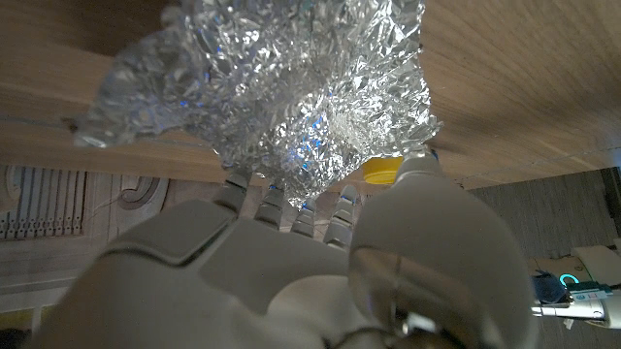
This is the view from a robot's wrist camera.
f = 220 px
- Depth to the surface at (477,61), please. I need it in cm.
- About 17.0 cm from the camera.
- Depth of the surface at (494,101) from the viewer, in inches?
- I'd say 8.8 in.
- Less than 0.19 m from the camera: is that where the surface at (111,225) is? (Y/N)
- N
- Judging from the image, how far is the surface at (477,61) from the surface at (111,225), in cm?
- About 67.1 cm.
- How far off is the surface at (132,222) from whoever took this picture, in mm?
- Roughly 488 mm from the viewpoint.
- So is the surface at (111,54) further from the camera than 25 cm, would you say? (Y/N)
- N
